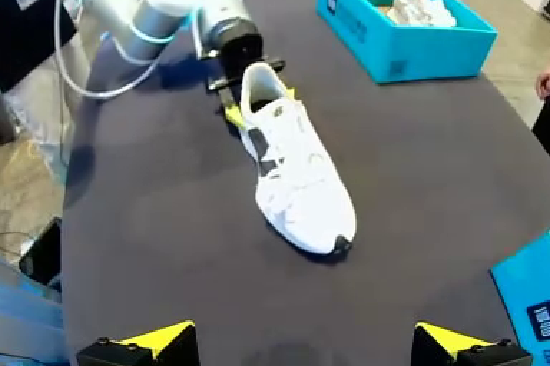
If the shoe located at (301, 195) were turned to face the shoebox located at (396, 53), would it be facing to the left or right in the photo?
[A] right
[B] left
A
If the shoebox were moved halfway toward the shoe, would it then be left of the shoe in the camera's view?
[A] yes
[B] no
B
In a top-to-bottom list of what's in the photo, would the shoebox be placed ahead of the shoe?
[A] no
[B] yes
B
